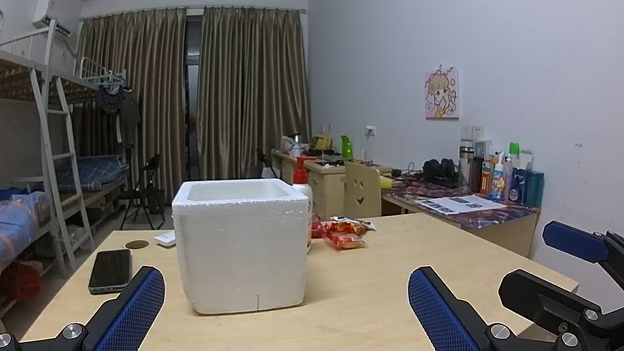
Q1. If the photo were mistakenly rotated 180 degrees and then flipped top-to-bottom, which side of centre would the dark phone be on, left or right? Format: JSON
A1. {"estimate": "right"}

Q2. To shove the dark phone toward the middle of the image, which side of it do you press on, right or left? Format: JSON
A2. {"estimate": "left"}

